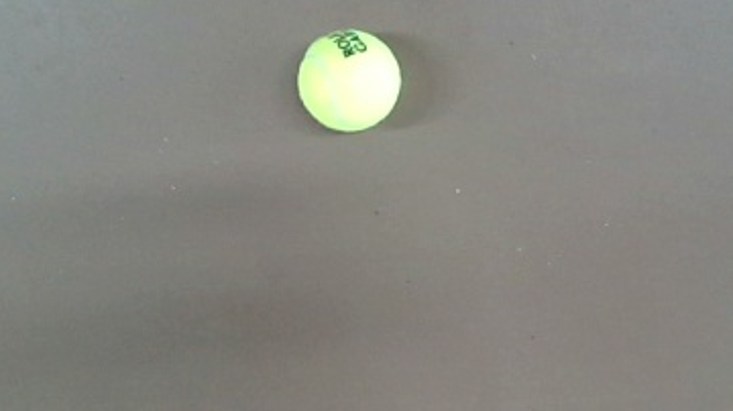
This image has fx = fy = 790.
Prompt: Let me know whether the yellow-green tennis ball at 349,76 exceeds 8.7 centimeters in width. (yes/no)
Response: No.

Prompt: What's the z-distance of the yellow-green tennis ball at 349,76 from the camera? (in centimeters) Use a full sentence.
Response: The yellow-green tennis ball at 349,76 appears at a camera distance of 50 centimeters.

